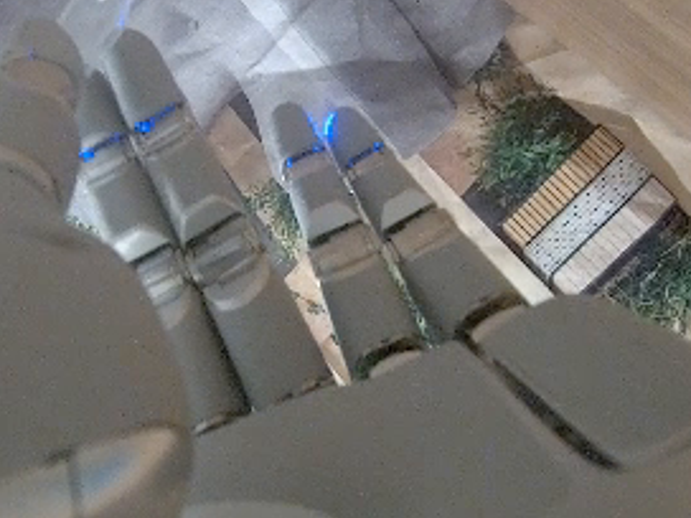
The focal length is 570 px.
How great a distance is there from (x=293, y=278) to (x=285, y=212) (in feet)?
0.209

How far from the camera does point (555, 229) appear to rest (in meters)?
0.535

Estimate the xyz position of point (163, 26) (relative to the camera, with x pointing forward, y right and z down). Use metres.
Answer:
(0.632, -0.211, -0.246)

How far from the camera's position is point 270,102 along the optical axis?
627 millimetres

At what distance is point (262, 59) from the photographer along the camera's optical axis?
0.631m

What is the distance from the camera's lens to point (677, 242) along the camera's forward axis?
52.1 cm

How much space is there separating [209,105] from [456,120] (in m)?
0.287

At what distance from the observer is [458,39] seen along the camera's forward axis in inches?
22.10

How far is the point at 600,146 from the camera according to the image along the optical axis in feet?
1.741

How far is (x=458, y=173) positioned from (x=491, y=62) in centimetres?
10.2

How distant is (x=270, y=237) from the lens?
1.950 feet

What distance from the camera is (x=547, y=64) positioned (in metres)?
0.540

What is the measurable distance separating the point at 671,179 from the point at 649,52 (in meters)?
0.146

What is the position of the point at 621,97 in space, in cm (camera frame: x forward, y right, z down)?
(53.3, 24.2, -13.3)

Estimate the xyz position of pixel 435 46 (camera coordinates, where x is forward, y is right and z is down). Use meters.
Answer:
(0.569, 0.086, -0.193)

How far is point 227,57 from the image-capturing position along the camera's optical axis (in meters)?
0.634
